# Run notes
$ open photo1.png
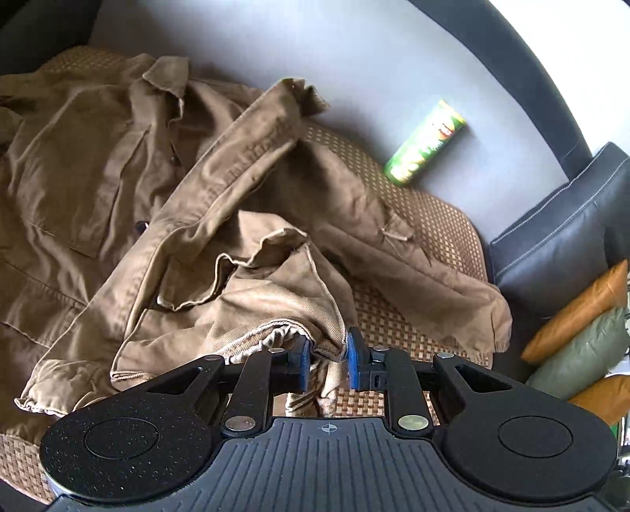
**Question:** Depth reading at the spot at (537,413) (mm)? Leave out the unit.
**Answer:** 51

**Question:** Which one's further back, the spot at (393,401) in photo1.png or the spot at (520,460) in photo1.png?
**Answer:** spot at (393,401) in photo1.png

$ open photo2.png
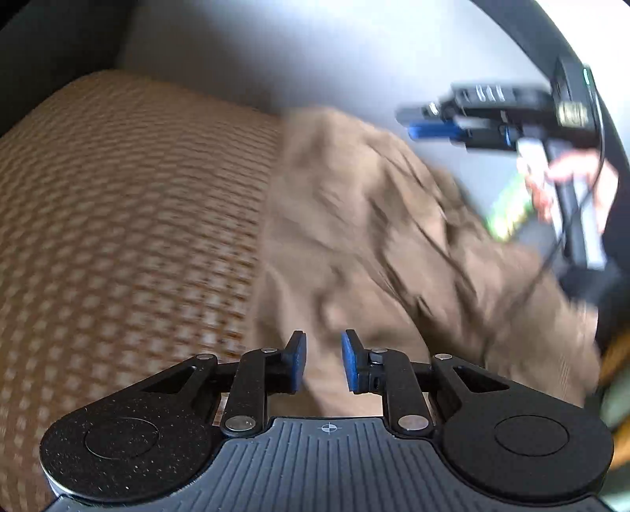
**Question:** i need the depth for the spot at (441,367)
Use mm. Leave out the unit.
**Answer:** 83

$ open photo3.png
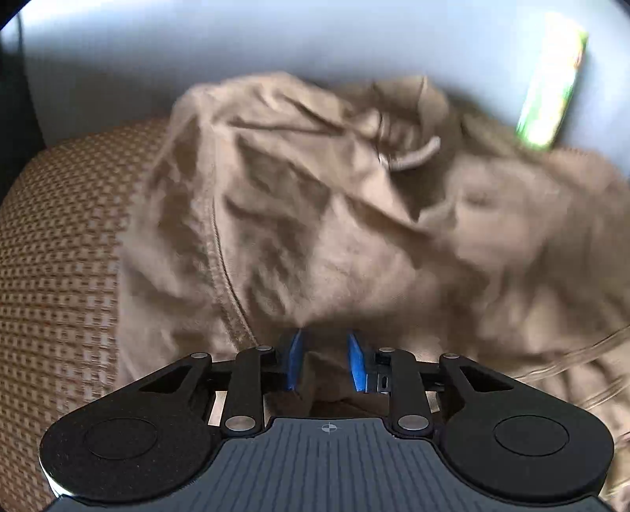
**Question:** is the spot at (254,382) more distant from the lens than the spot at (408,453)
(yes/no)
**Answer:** yes

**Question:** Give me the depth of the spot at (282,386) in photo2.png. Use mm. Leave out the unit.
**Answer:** 96

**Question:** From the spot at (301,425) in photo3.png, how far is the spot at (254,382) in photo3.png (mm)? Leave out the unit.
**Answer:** 21

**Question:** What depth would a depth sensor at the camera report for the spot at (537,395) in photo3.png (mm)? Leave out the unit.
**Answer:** 59

